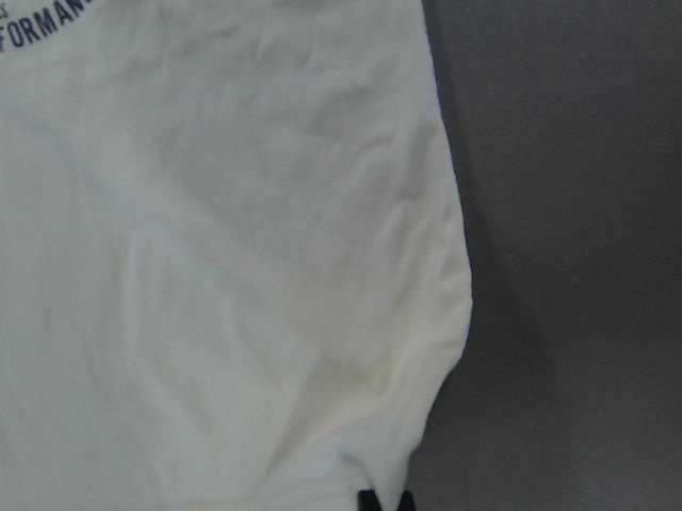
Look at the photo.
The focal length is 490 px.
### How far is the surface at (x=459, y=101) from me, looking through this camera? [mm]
179 mm.

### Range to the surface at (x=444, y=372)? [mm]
187 mm.

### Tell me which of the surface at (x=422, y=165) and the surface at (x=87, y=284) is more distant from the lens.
The surface at (x=87, y=284).

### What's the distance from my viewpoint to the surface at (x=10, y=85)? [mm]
213 mm.

